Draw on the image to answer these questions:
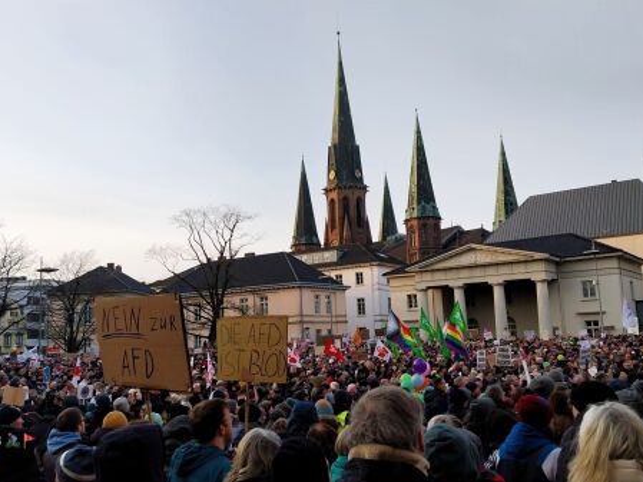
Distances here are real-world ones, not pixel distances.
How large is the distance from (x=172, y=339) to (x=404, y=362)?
16710 mm

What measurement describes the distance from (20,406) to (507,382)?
27.6 ft

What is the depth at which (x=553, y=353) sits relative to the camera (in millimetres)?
25397

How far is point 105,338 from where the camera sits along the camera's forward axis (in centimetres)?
691

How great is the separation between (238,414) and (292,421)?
11.4ft

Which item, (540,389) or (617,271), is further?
(617,271)

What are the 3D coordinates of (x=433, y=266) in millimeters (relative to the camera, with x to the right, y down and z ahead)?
(11739, 2719, 71215)

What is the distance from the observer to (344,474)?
11.1 feet

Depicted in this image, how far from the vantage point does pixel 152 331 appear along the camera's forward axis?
656cm

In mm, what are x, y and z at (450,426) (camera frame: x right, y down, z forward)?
(672, 972, 3535)

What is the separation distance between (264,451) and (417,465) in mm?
1227

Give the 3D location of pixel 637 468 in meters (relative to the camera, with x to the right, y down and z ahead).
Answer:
(1.31, 0.94, 2.82)

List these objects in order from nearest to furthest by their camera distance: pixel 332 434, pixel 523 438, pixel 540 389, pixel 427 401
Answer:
pixel 523 438, pixel 332 434, pixel 540 389, pixel 427 401

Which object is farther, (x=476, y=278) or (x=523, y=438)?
(x=476, y=278)

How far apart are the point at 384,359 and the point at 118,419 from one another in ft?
59.4

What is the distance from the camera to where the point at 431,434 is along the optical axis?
3489mm

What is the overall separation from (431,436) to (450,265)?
67.7 metres

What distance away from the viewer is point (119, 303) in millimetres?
6822

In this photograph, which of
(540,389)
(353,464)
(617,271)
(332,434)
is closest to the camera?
(353,464)

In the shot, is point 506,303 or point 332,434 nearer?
point 332,434

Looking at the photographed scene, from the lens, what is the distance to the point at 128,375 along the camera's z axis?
22.0ft

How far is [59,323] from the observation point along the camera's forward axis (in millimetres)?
76162

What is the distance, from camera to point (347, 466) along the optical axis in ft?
11.2
